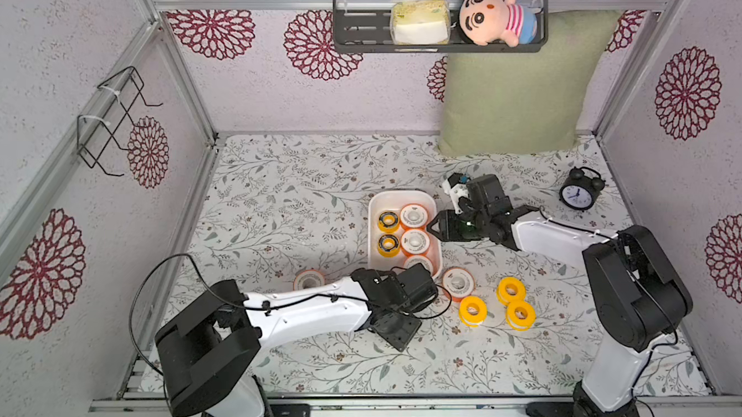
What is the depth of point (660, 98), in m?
1.03
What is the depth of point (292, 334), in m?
0.51
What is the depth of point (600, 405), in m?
0.64
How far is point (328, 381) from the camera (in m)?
0.81
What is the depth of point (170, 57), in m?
1.04
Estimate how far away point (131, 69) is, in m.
0.85
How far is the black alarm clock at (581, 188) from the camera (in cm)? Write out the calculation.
Actual size ≈ 11.0 cm
Edges: (569, 206), (593, 169)
Apparent size = √((593 − 569)² + (206 − 169)²) = 44 px
Focal length ≈ 410 px
Depth = focal length × actual size / apparent size = 410 × 11.0 / 44 = 102.5 cm
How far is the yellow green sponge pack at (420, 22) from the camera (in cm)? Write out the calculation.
Actual size ≈ 13.3 cm
Edges: (390, 22), (450, 22)
Apparent size = 450 − 390 = 60 px
Depth = focal length × actual size / apparent size = 410 × 13.3 / 60 = 90.9 cm
